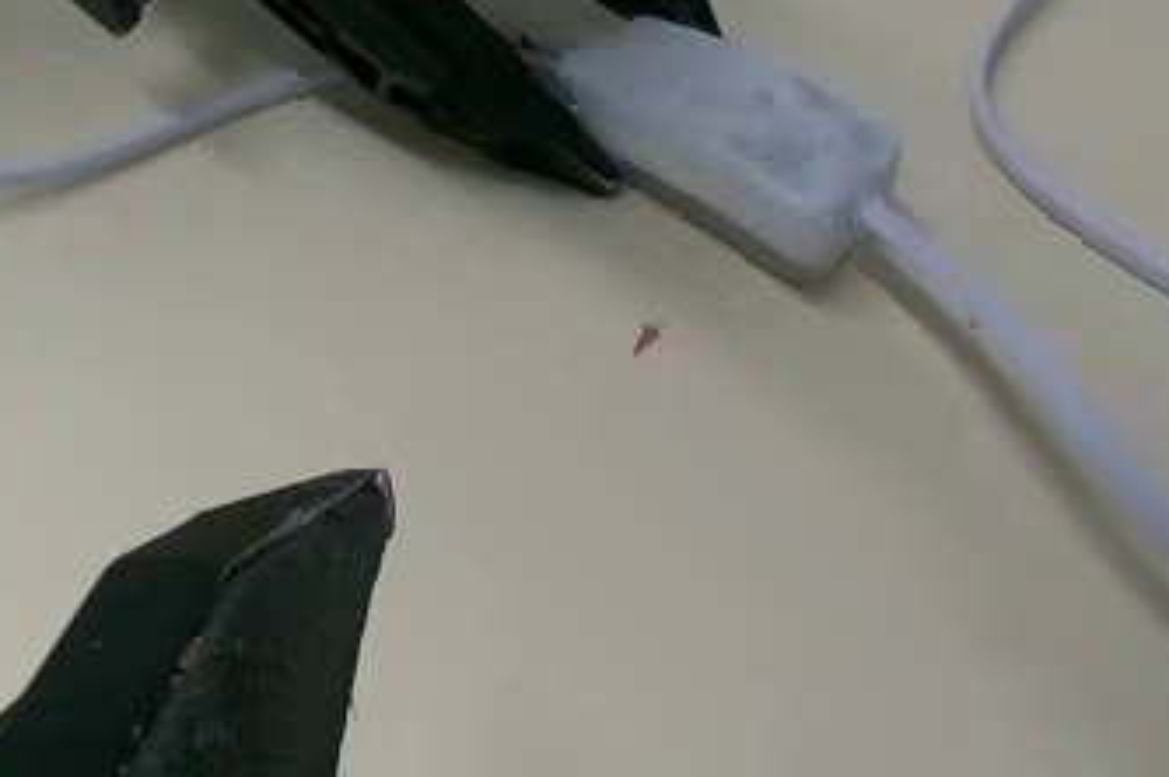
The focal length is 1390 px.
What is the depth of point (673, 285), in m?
0.223
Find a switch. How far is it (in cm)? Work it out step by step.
Position in the image: (729, 131)
Opposite edges: (665, 200), (758, 52)
Span in the image = √((758 - 665)² + (200 - 52)²) = 175 px
Real span ≈ 3.0 cm
Distance from the camera = focal length × real span / span in the image = 1390 × 3.0 / 175 = 23.8 cm
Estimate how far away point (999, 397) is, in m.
0.213
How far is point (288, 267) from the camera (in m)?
0.221
